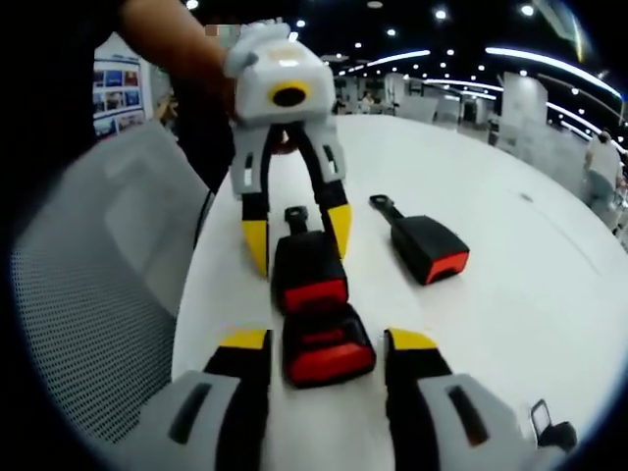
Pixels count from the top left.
Query: From the camera, how far is the spot at pixel x=449, y=101?
Options: 6.93 m | 3.58 m
Result: 3.58 m
Query: Which is nearer to us in this shot, the spot at pixel x=495, y=211 or the spot at pixel x=461, y=89?
Options: the spot at pixel x=461, y=89 | the spot at pixel x=495, y=211
Result: the spot at pixel x=495, y=211
Query: If you measured from the camera, would the spot at pixel x=356, y=382 or the spot at pixel x=351, y=102 be closer?
Options: the spot at pixel x=356, y=382 | the spot at pixel x=351, y=102
Result: the spot at pixel x=356, y=382
